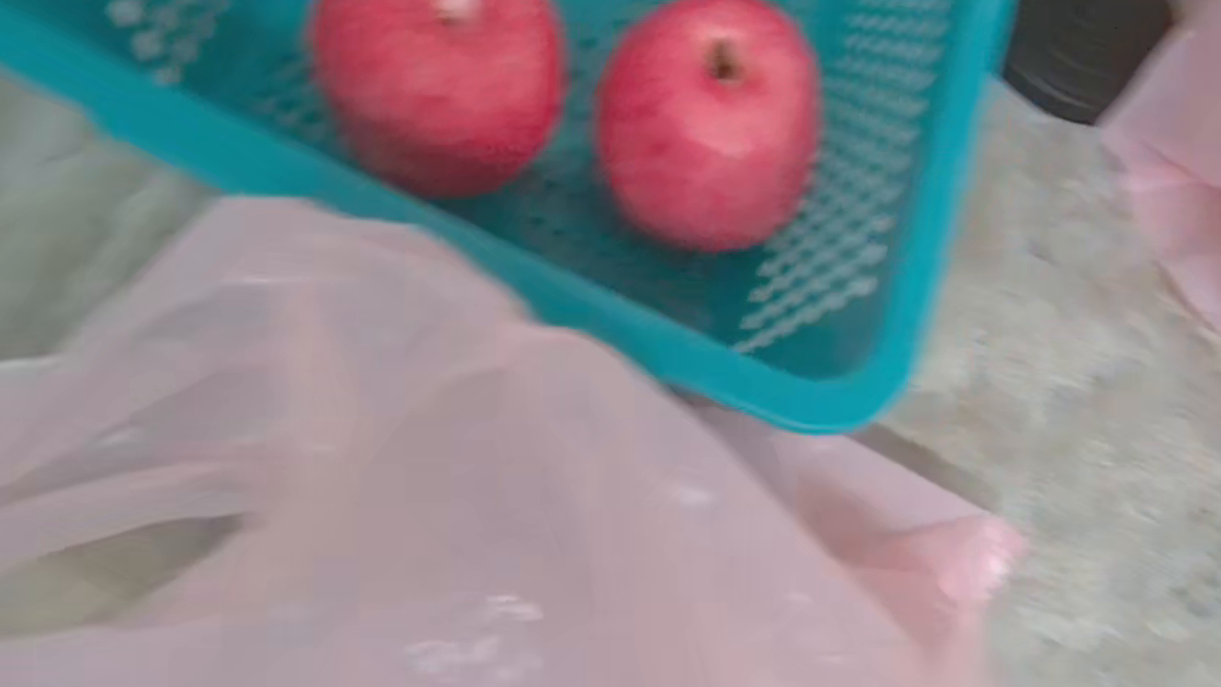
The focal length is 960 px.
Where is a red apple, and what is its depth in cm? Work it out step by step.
Location: (433, 36)
Opposite edges: (335, 113), (552, 5)
Size in the image = √((552 - 335)² + (113 - 5)²) = 242 px
Actual size ≈ 7.0 cm
Distance = focal length × actual size / size in the image = 960 × 7.0 / 242 = 27.8 cm
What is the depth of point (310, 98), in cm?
32.7
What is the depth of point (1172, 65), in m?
0.409
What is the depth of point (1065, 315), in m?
0.395
